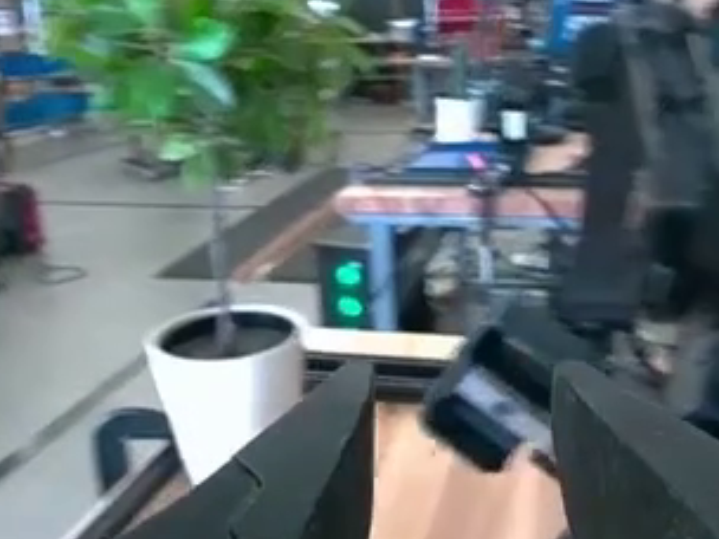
The surface at (15, 306) sits 3.92 m from the camera.
Measured from the camera, the farther of the surface at (422, 317) and the surface at (431, 209) is the surface at (422, 317).
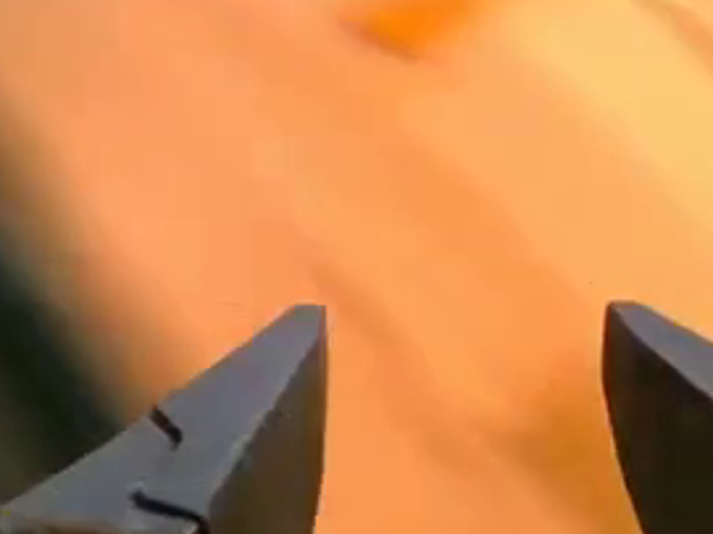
The surface at (53, 461) sits 0.19 m from the camera.
Measured from the camera, the farther of the surface at (619, 122) and the surface at (119, 295) is the surface at (619, 122).
